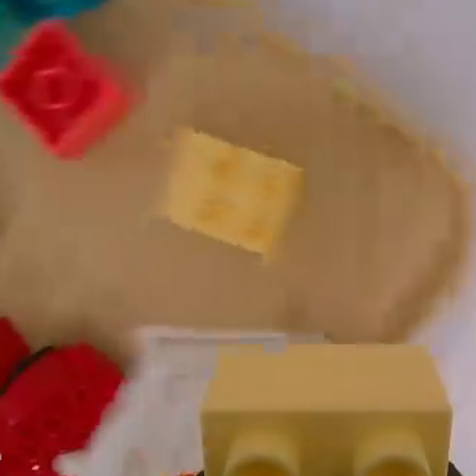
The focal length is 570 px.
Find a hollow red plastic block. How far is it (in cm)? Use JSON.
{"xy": [64, 91], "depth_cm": 19.1}
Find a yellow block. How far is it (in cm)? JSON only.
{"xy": [230, 193], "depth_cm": 19.2}
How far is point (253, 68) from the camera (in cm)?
20.3
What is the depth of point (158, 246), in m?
0.22
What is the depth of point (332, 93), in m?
0.20
